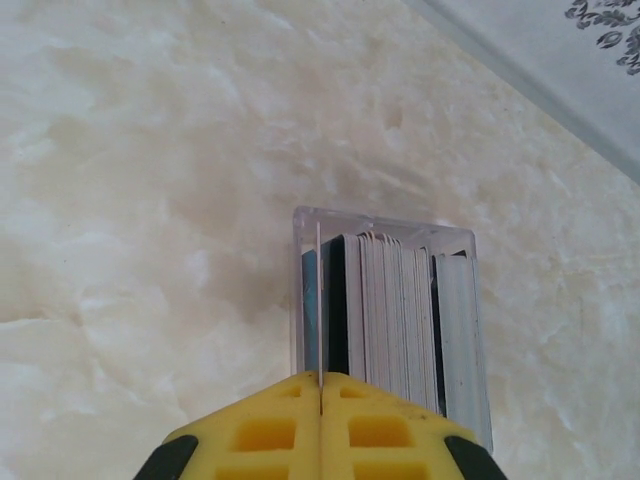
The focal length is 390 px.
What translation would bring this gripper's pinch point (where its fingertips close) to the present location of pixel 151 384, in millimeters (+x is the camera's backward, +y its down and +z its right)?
(-70, 23, -71)

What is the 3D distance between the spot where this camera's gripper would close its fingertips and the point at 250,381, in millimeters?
97

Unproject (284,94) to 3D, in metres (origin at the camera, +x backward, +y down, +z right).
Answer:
(-0.211, -0.081, -0.019)

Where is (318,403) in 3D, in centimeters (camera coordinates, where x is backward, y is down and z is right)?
(-7.4, 3.0, 0.0)

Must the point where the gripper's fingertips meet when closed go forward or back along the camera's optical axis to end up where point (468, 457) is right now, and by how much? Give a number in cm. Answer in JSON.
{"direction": "back", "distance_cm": 3.6}

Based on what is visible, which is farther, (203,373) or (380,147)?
(380,147)

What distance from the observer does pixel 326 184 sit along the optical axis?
0.213m

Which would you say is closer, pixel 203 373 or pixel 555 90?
pixel 203 373

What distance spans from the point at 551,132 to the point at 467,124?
0.291 ft

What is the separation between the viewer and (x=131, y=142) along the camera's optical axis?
0.175 metres

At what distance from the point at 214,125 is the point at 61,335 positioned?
114mm

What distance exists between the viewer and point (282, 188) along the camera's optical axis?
20.2cm

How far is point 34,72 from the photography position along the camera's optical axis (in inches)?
6.44

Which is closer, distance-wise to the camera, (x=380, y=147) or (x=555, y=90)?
(x=380, y=147)

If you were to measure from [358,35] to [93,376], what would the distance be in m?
0.229

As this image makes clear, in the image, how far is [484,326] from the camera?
0.796ft

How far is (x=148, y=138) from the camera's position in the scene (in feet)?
0.586

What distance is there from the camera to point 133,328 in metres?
0.164

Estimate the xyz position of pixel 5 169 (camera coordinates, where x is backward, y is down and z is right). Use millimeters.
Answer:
(-154, -30, -125)

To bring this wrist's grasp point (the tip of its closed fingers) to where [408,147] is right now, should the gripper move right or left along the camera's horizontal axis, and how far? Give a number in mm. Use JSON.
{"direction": "right", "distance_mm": 53}

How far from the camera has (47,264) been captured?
15.5 centimetres

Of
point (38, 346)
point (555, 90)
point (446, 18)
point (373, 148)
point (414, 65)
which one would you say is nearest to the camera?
point (38, 346)

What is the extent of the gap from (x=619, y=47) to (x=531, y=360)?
0.770 ft

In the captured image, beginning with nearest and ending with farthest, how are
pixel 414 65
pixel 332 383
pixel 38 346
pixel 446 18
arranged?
pixel 332 383 < pixel 38 346 < pixel 414 65 < pixel 446 18

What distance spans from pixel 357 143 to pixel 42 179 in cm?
15.4

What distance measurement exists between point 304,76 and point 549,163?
7.92 inches

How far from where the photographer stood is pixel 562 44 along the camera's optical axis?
0.292 meters
